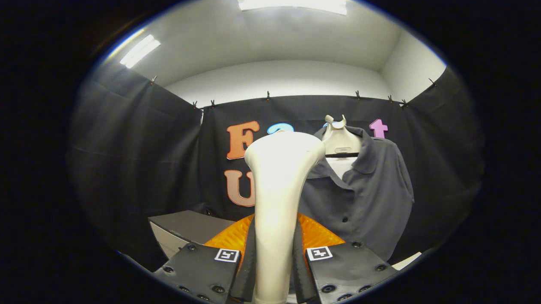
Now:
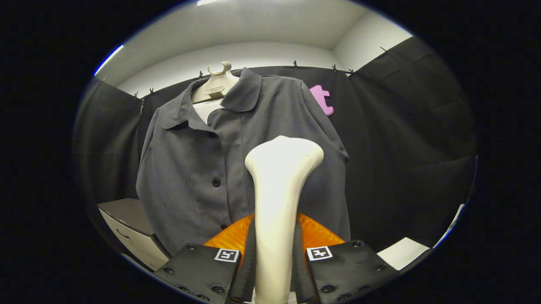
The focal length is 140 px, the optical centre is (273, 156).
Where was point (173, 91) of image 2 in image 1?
[239, 108]
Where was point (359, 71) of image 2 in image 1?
[411, 102]
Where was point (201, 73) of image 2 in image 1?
[269, 94]
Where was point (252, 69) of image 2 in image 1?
[322, 97]
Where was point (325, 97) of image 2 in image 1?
[384, 132]
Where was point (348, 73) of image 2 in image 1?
[401, 104]
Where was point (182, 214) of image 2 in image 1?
hidden
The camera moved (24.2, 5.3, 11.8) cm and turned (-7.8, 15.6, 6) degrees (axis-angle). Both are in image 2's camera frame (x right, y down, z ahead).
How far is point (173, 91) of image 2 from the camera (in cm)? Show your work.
Same point in image 1: (239, 108)
Lens distortion: too large to triangulate
Depth by eye ≈ 90.1 cm
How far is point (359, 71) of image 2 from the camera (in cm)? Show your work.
Same point in image 1: (411, 102)
Lens distortion: too large to triangulate
Depth by eye ≈ 87.4 cm
